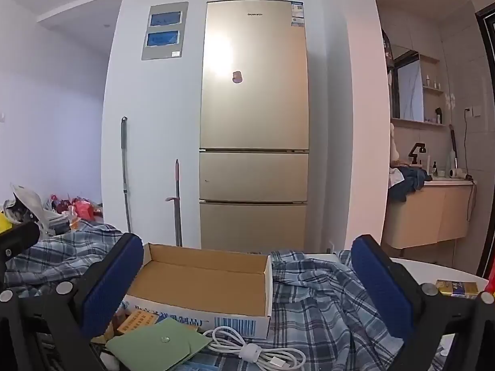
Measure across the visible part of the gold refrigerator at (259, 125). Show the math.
True size: about 51.3 cm
Opposite edges: (200, 124), (308, 126)
Size in the image = sqrt((308 - 200)^2 + (126 - 124)^2) = 108 px
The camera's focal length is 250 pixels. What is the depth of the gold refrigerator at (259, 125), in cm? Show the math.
Distance = focal length * true size / size in the image = 250 * 51.3 / 108 = 118.8 cm
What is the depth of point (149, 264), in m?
0.421
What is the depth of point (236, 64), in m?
1.137
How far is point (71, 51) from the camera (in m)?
2.458
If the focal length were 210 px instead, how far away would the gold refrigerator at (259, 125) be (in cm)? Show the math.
Distance = focal length * true size / size in the image = 210 * 51.3 / 108 = 99.8 cm
